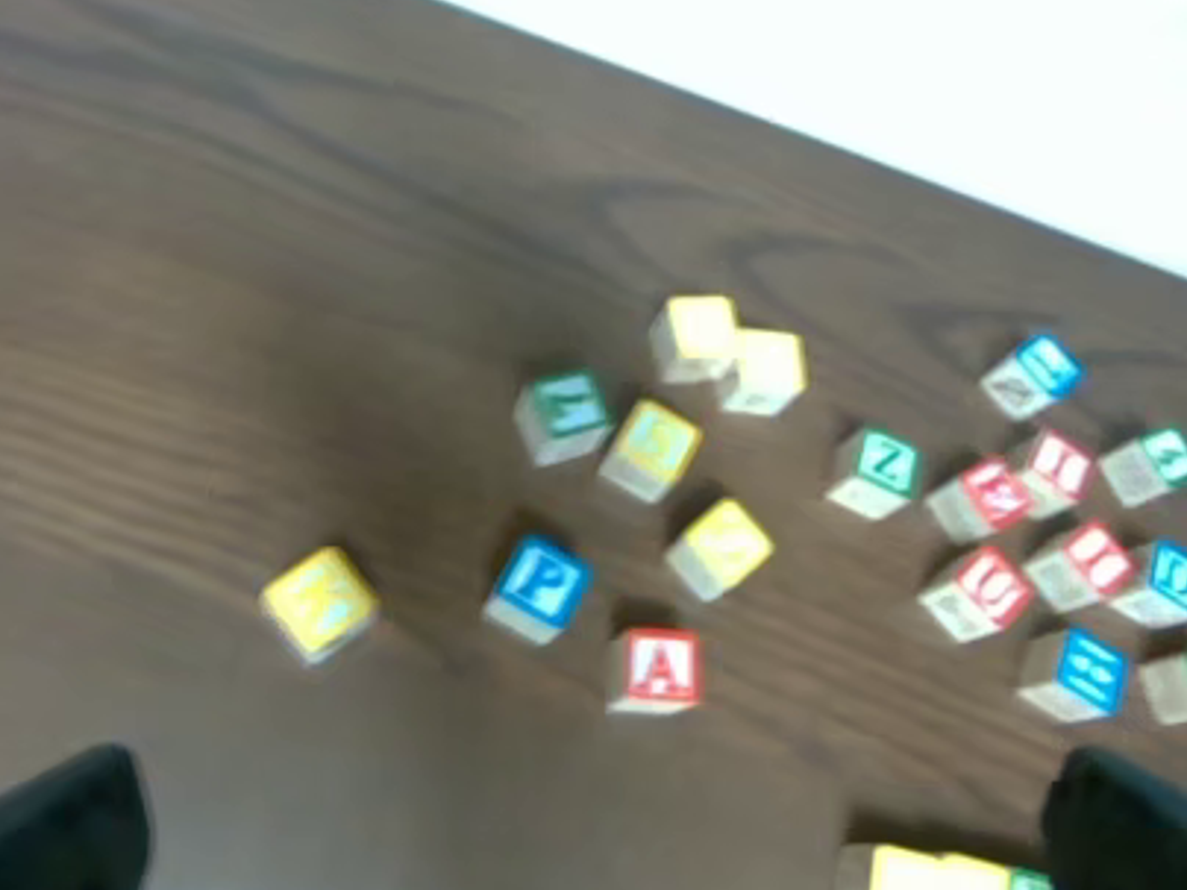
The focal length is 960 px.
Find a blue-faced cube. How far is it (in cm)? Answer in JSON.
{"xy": [545, 580], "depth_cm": 38.6}
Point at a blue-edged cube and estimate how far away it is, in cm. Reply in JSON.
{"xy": [1073, 674], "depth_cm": 43.2}
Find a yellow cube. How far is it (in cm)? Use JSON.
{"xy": [318, 600], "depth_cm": 36.1}
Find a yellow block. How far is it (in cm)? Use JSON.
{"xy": [730, 541], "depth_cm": 41.3}
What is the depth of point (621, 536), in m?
0.435
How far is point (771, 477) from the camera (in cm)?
46.5
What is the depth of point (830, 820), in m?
0.410
